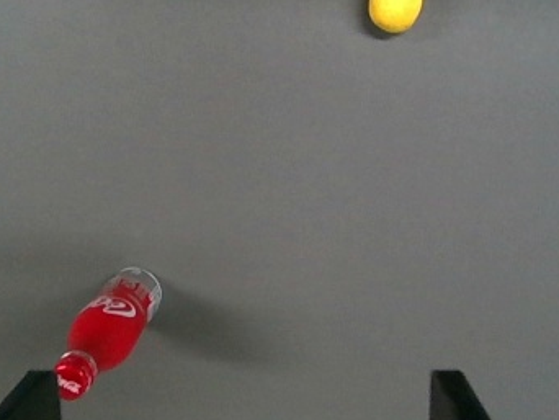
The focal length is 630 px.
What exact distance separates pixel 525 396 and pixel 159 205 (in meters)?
0.41

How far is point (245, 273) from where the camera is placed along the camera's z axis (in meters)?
0.62

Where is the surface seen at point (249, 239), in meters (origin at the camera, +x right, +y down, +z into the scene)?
(-0.029, 0.027, 0.613)

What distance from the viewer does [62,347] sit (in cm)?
63.5

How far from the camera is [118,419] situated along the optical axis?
0.65m

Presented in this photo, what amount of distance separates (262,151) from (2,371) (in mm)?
344

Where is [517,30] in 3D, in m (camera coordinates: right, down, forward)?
(0.221, -0.167, 0.573)

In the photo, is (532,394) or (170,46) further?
(532,394)

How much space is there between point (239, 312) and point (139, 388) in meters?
0.13

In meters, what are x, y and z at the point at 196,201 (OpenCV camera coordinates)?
(-0.079, -0.009, 0.605)

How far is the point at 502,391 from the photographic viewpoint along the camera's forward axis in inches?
25.39

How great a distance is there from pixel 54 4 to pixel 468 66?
1.272ft

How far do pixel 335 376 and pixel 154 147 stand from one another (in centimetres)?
28.9

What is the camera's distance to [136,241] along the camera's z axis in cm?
61.3

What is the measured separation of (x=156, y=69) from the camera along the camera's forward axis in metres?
0.58

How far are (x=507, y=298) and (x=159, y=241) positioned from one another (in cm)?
34.5

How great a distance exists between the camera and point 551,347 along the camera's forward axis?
2.085ft

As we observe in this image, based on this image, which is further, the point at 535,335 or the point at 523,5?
the point at 535,335

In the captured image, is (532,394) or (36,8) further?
(532,394)

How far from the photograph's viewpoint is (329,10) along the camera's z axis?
56.9 cm

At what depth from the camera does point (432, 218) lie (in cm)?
60.8
